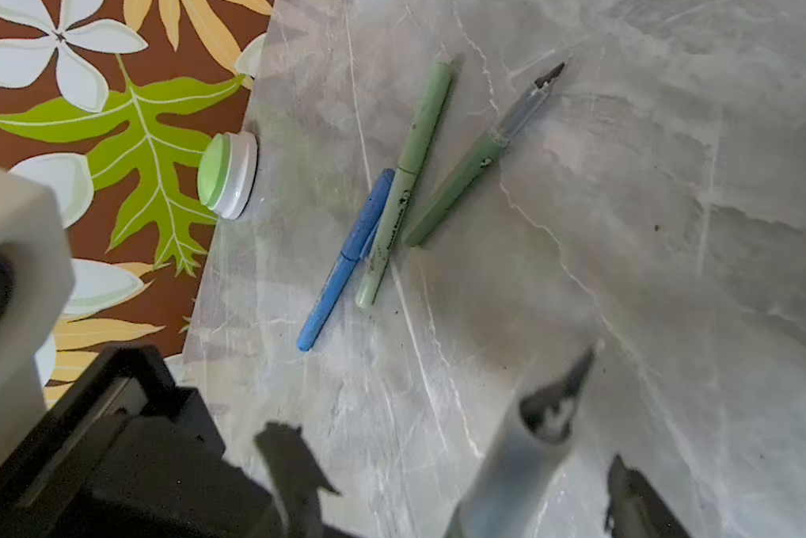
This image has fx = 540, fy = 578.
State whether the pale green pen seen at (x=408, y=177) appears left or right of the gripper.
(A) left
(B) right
A
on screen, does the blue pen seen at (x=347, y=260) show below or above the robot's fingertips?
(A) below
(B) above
B
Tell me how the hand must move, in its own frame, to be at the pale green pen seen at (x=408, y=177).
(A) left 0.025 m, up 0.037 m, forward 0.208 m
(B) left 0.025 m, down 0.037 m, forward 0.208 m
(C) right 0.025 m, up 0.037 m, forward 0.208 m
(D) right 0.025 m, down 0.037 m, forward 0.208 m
B
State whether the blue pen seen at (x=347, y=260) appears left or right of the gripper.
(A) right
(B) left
B
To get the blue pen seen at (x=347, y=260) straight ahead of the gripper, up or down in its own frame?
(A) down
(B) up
A
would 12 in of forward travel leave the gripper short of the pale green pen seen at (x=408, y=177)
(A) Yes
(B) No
B
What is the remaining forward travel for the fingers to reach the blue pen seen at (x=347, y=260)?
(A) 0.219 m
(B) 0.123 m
A
